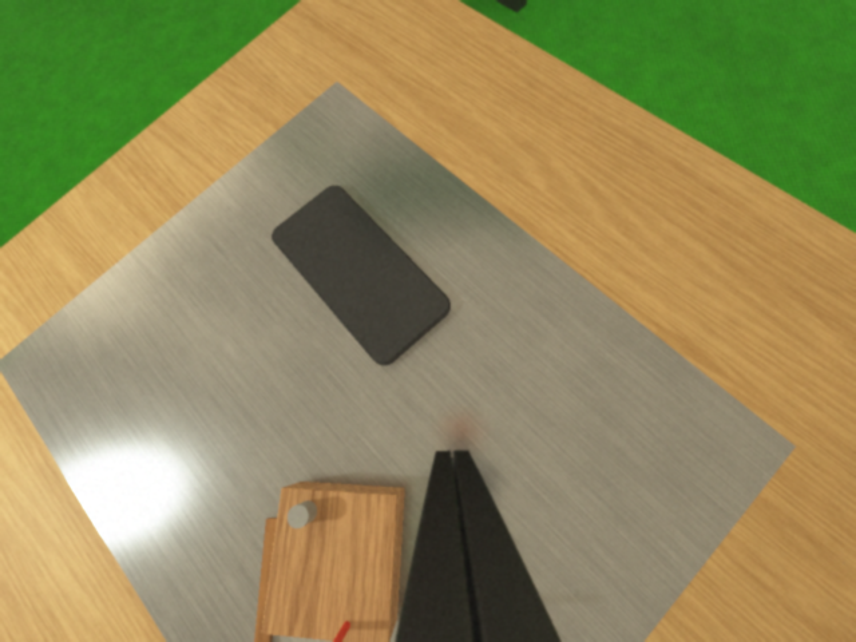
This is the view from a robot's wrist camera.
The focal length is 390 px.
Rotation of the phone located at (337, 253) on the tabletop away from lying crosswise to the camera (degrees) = 49
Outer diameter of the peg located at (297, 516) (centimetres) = 1.3
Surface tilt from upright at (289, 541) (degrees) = 90
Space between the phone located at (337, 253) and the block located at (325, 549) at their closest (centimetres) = 8.4
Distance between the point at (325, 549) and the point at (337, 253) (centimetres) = 20.8
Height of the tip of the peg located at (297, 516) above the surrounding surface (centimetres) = 1.4
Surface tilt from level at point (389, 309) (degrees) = 0
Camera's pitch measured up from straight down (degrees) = 16
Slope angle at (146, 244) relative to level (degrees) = 2
